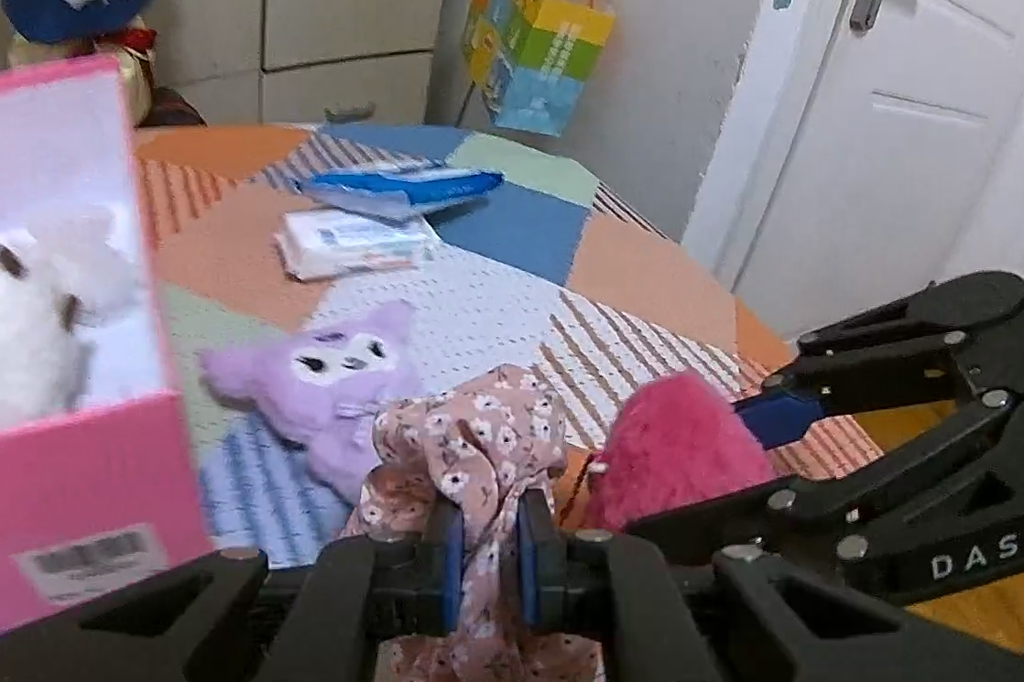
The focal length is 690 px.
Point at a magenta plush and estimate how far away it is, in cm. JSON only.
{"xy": [678, 447], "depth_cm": 18.7}
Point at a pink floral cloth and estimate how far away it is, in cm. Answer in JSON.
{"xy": [479, 443], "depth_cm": 14.7}
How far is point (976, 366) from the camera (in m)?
0.163
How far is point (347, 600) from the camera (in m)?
0.083
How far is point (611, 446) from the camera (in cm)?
20.0
